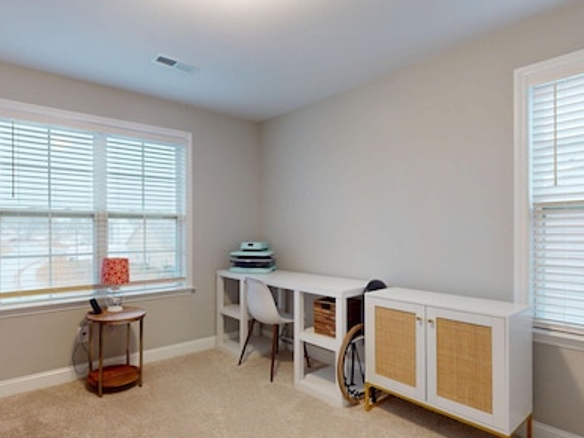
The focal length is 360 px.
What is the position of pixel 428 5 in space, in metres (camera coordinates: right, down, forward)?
(0.69, -1.14, 2.14)

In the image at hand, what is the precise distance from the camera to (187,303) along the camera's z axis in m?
3.42

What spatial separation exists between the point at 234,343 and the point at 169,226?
4.49 feet

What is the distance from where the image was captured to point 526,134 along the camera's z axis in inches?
94.2

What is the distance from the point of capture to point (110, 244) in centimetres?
293

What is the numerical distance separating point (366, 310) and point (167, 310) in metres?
1.82

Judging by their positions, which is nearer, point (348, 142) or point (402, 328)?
point (402, 328)

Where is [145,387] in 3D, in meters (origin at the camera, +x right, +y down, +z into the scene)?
(-1.15, 1.30, 2.61)

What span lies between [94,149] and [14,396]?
1.98 m

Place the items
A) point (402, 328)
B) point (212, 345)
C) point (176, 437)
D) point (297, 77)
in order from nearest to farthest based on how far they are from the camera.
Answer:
point (176, 437)
point (402, 328)
point (297, 77)
point (212, 345)

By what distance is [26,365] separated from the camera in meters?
2.40

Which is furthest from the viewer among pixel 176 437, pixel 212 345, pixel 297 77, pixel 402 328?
pixel 212 345

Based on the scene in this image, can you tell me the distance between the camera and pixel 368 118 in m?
3.13

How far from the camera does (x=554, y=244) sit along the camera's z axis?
2.33 metres

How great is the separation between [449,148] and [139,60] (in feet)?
7.32

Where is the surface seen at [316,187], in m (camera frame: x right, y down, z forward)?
(0.19, -0.29, 3.51)

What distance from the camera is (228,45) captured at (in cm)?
238

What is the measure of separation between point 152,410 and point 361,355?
65.3 inches

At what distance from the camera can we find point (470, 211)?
2.59 metres

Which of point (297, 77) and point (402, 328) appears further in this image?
point (297, 77)

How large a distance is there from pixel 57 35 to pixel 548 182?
3030mm

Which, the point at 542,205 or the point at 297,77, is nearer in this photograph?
the point at 542,205

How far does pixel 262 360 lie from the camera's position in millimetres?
3335
